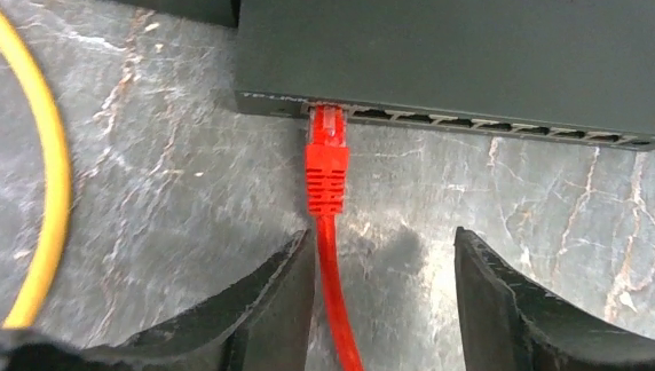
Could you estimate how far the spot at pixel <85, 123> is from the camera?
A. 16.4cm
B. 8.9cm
A
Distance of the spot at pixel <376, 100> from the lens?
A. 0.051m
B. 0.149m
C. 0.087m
B
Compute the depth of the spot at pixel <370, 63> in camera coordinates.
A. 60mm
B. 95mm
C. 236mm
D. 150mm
D
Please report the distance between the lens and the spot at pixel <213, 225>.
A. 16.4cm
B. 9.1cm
A
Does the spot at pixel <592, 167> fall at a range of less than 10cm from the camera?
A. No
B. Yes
A
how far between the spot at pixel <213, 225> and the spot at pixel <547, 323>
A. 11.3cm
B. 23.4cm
A
